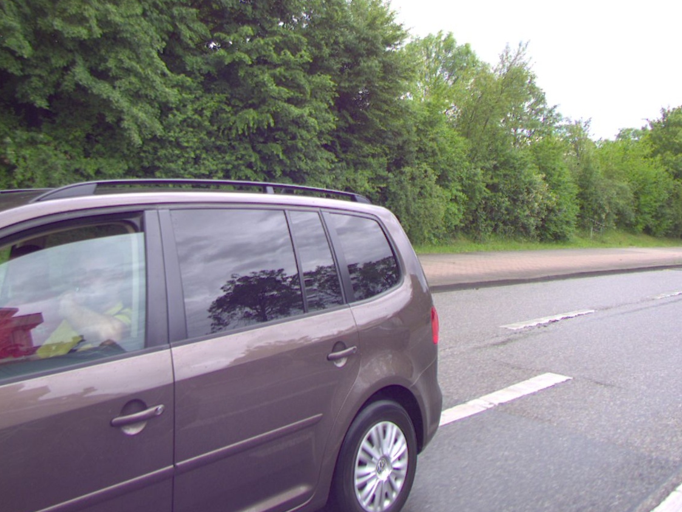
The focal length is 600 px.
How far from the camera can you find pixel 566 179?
32.0 meters

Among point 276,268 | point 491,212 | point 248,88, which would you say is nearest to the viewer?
point 276,268

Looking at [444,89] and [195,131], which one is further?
[444,89]

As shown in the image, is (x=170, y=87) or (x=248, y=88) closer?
(x=170, y=87)

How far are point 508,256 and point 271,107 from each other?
30.4 ft

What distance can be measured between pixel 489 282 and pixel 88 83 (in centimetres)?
1041

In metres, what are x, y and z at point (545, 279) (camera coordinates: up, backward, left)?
(-0.53, -15.95, -5.06)

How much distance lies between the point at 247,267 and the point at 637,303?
998 centimetres

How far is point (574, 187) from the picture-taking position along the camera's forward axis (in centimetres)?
3346

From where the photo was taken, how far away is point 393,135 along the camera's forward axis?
76.9 ft

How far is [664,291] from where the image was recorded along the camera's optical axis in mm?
14115

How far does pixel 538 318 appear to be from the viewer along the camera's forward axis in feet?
31.3

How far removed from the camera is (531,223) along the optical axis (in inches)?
1139

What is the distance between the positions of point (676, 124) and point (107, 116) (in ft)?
141

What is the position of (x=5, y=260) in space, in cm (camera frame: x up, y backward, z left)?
(-2, -185, 109)

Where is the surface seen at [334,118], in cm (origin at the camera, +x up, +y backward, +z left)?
(452, -2050, 23)

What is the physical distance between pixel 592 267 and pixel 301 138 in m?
9.19

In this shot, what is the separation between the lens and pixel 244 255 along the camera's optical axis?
363 centimetres

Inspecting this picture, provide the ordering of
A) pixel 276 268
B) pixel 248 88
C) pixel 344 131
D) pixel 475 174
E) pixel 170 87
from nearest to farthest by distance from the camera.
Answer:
pixel 276 268 < pixel 170 87 < pixel 248 88 < pixel 344 131 < pixel 475 174

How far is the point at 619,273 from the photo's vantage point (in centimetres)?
1861

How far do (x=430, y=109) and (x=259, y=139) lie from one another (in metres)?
9.44

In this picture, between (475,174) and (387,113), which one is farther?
(475,174)

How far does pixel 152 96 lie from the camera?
1609 centimetres
